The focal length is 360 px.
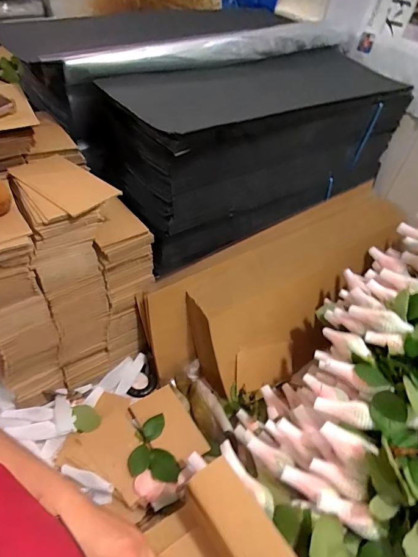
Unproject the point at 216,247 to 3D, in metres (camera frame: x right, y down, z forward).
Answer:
(0.014, -0.056, 0.660)

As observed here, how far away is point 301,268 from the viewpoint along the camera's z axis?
74.2cm

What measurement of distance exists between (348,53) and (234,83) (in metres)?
0.365

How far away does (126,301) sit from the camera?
0.590 meters

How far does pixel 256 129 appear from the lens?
520 millimetres

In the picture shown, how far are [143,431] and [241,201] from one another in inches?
16.58

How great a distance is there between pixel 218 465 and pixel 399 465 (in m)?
0.197

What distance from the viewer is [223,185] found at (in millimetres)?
566

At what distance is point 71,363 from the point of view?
0.606 meters

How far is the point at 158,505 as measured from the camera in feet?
1.736

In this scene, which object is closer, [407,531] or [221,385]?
[407,531]

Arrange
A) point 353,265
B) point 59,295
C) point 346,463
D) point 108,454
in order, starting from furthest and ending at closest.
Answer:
point 353,265, point 108,454, point 59,295, point 346,463

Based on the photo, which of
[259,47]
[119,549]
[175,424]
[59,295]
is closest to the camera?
[119,549]

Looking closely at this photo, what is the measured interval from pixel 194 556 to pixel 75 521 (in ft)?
0.499

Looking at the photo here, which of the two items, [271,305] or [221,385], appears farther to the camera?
[271,305]

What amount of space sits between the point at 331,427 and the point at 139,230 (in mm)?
372

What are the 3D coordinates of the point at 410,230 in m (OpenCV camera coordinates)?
(0.376, -0.089, 0.695)

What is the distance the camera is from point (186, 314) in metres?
0.631

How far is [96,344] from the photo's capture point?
615 mm

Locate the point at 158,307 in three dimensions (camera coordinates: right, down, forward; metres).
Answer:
(-0.085, 0.049, 0.601)

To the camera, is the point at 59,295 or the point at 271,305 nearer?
the point at 59,295

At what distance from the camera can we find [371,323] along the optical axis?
1.759 ft

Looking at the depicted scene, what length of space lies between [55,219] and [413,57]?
29.56 inches
